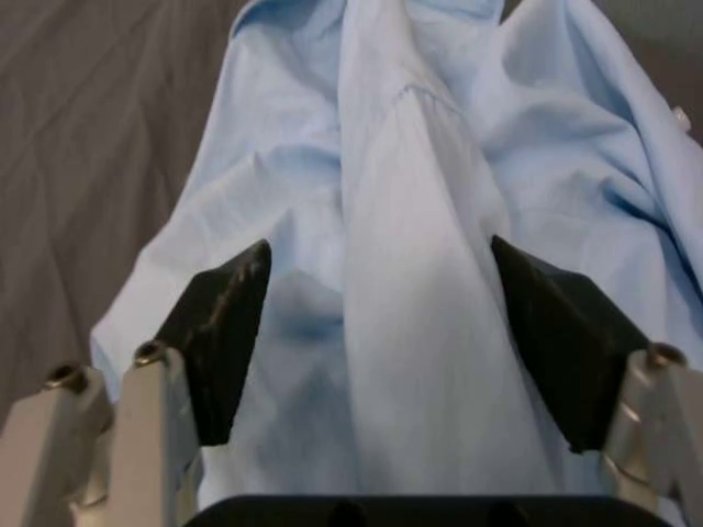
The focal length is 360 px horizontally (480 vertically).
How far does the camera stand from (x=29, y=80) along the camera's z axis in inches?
12.48

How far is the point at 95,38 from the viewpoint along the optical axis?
325 millimetres
